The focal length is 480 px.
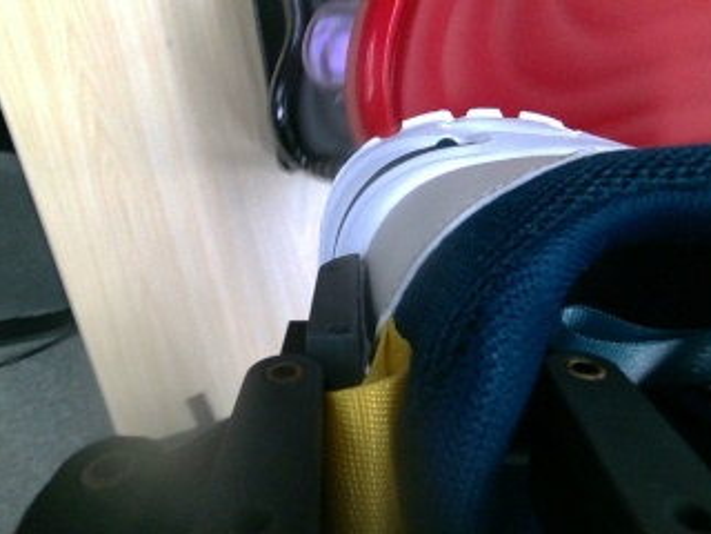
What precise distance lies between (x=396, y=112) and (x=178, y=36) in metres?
0.335

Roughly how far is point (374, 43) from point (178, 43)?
1.065 ft

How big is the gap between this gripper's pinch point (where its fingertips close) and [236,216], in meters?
0.421

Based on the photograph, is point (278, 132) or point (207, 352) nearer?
point (278, 132)

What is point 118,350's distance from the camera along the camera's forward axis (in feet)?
1.644

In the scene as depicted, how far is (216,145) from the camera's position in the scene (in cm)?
48.5

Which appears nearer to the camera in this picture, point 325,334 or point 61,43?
point 325,334

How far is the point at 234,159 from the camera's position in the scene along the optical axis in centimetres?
49.3

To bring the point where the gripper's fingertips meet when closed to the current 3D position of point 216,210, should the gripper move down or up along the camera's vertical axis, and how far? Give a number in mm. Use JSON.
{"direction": "up", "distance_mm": 65}

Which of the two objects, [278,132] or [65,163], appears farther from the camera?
[65,163]

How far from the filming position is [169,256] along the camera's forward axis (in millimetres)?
496

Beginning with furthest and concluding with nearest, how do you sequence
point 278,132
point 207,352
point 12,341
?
point 12,341, point 207,352, point 278,132

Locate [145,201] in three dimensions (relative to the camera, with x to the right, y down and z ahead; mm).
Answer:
(-206, -65, 477)

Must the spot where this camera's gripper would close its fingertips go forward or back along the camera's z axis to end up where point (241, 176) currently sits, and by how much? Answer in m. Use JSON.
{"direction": "forward", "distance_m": 0.387}

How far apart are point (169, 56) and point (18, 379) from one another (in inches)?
37.74

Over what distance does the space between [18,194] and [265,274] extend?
0.283 meters

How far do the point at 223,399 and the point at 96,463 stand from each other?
517mm

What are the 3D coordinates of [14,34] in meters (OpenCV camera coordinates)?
(-0.292, -0.199, 0.414)

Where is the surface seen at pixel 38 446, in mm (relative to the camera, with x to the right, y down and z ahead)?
(-735, 416, 1123)

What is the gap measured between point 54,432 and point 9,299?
0.744 meters

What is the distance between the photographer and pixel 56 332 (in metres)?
0.634

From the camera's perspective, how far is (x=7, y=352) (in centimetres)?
105.7

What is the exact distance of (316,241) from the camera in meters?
0.539

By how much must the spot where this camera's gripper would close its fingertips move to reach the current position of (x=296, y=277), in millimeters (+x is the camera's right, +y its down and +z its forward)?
(-76, 5, 430)

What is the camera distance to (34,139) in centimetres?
43.6

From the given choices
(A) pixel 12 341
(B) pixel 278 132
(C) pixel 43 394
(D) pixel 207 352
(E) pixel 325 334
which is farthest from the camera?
(C) pixel 43 394

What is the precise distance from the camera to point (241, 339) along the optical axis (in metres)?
0.539
